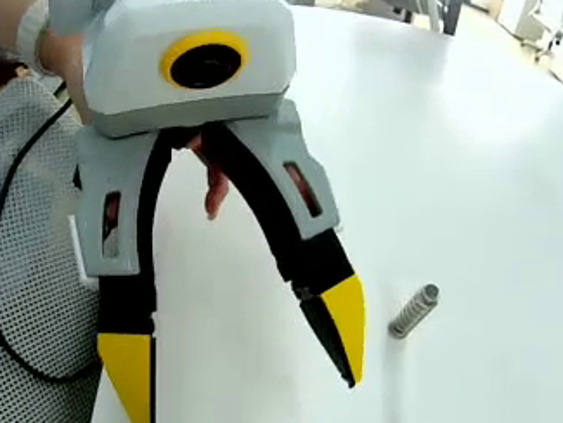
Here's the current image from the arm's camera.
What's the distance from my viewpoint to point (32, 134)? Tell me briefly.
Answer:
Approximately 21.6 cm.
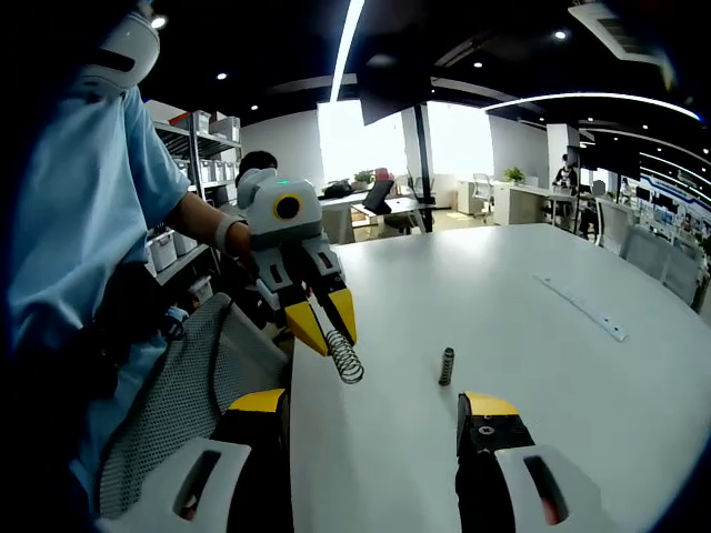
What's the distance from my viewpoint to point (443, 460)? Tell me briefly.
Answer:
Approximately 18.3 cm.
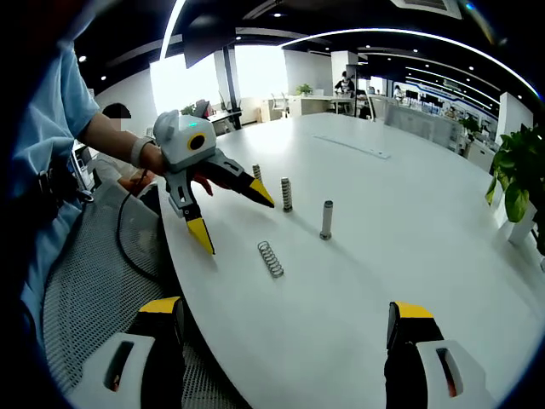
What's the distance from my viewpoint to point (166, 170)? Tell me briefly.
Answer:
Approximately 21.9 cm.
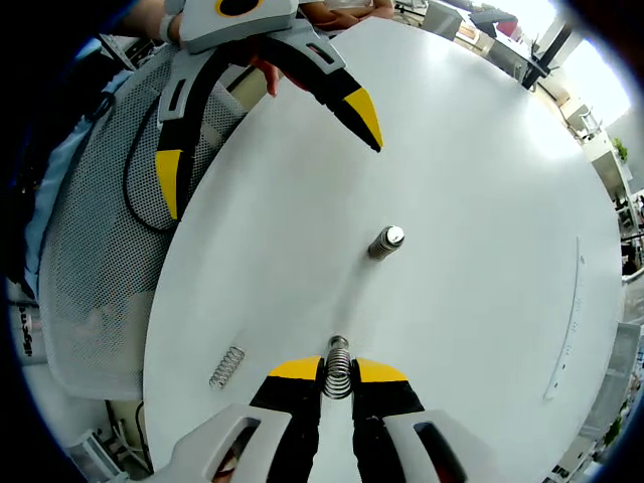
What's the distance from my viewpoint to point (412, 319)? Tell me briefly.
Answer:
Approximately 17.5 cm.
